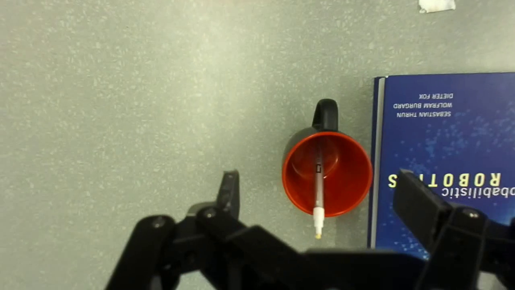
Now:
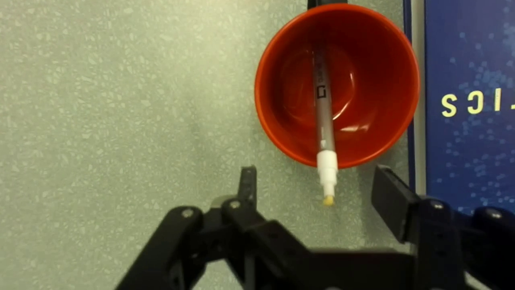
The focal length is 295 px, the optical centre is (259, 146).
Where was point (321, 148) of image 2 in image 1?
[316, 205]
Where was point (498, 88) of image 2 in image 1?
[421, 174]
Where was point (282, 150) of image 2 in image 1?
[294, 204]
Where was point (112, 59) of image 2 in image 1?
[182, 123]
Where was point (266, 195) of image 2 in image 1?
[273, 222]
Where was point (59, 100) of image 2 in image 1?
[140, 145]
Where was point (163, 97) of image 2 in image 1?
[212, 150]
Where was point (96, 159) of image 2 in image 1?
[159, 186]
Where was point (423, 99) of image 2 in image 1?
[378, 175]
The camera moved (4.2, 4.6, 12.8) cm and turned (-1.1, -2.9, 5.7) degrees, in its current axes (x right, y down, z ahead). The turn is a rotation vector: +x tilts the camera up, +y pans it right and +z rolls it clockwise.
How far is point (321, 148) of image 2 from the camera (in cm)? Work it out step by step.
Match in image 1: (316, 205)
Lens distortion: small
Without the rotation = (316, 205) rotated by (1.1, 2.9, -5.7) degrees = (337, 193)
Disparity in y = 193 - 148 = 45 px
Pixels from centre = 193 - 146 = 47 px
Depth = (focal length · move down - pixels from centre · move ahead) / disparity = (295 · 4.6 - 47 · 12.8) / 45 = (1357 - 601.6) / 45 = 755.4 / 45 = 16.8 cm
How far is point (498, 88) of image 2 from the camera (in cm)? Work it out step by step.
Match in image 1: (421, 174)
Lens distortion: small
Without the rotation = (421, 174) rotated by (1.1, 2.9, -5.7) degrees = (443, 152)
Disparity in y = 152 - 88 = 64 px
Pixels from centre = 152 - 146 = 6 px
Depth = (focal length · move down - pixels from centre · move ahead) / disparity = (295 · 4.6 - 6 · 12.8) / 64 = (1357 - 76.8) / 64 = 1280.2 / 64 = 20.0 cm
